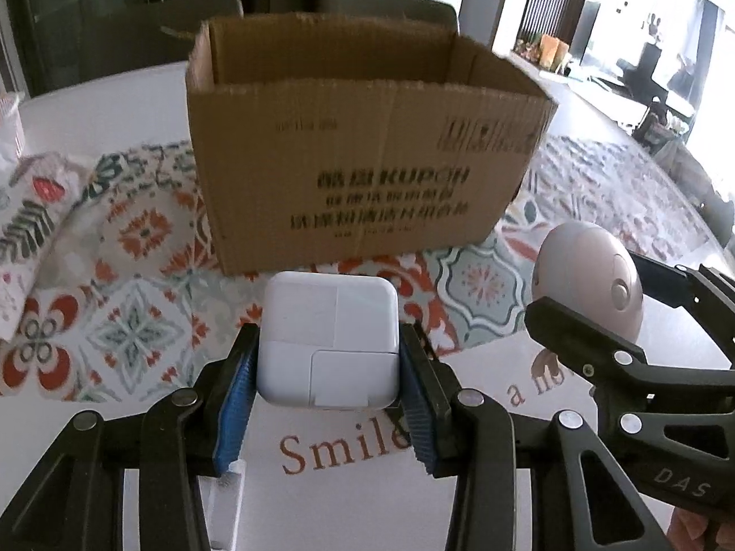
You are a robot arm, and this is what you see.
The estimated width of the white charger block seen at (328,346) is 4.2 cm.
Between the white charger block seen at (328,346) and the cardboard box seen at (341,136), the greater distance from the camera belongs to the cardboard box.
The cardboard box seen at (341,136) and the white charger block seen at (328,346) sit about 11.4 cm from each other.
